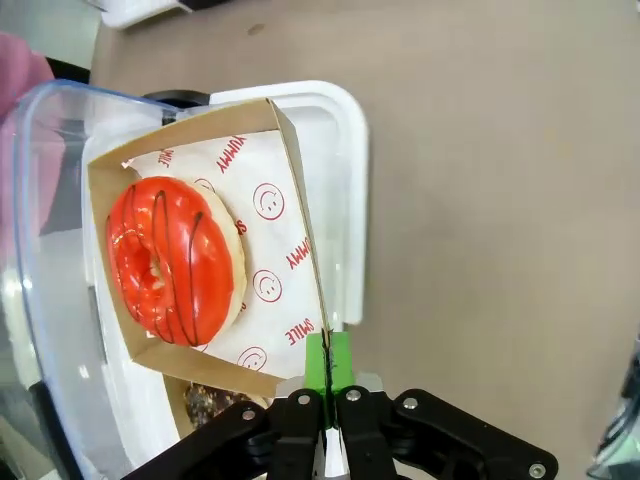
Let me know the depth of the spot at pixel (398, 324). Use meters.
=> Approximately 0.281 m.
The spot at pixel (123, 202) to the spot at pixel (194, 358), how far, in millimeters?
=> My estimate is 103 mm.
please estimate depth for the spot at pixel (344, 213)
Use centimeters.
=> 25.6 cm from the camera.
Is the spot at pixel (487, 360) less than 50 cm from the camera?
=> Yes
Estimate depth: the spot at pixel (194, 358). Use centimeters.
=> Depth: 20.7 cm.
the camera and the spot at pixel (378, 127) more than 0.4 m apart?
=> No
